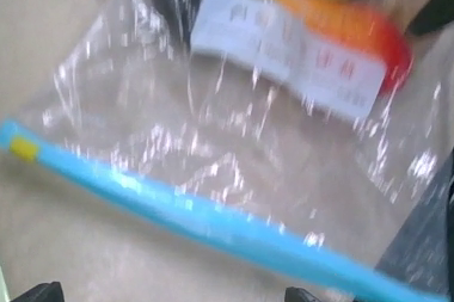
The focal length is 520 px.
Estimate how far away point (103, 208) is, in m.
0.30
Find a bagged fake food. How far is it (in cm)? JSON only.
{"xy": [336, 28], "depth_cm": 31.6}
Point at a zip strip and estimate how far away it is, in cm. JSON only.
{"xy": [222, 228], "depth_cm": 26.6}
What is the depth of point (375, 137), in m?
0.36
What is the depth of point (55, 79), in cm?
31.5
